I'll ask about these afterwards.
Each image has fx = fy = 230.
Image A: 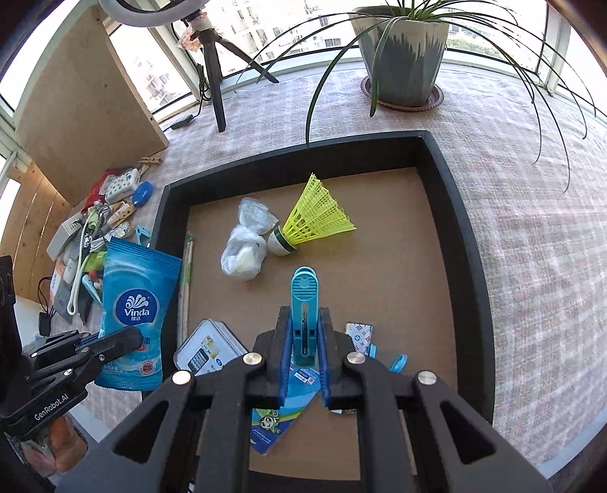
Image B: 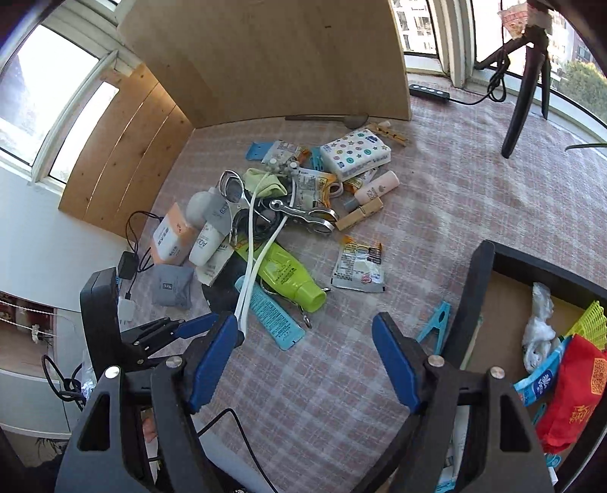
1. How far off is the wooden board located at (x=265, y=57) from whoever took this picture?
26.1 centimeters.
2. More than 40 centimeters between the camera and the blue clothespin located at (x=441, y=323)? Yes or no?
No.
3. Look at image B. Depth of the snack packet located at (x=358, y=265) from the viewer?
24.2 centimeters.
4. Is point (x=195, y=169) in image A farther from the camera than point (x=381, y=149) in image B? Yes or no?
Yes.
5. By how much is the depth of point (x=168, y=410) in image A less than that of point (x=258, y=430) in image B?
19.8 centimeters.
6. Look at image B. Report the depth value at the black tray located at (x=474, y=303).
15.1 centimeters.
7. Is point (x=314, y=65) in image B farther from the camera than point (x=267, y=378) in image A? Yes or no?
Yes.
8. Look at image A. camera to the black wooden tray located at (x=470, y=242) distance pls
15.0 centimeters.
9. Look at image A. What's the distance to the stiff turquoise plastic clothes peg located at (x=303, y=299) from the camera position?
12.1 centimeters.
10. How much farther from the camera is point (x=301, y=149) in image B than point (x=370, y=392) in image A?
26.0 centimeters.
